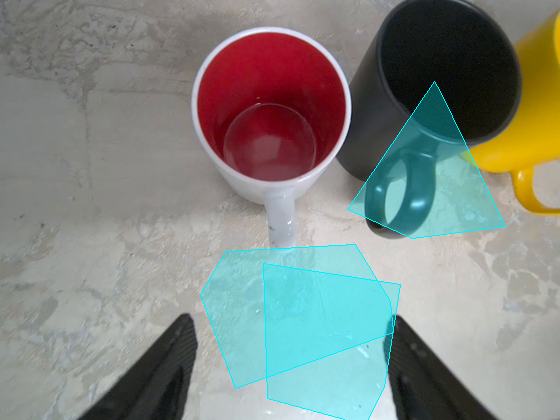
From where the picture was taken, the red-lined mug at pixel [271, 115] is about 0.22 metres away.
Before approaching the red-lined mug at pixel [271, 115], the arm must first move 0.01 metres left and 0.03 metres up.
